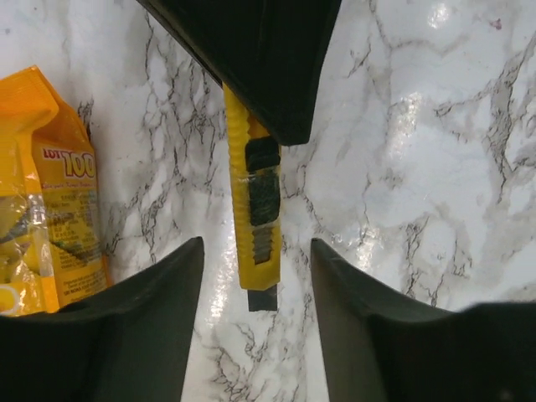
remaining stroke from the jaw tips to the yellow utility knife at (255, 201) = 1 centimetre.
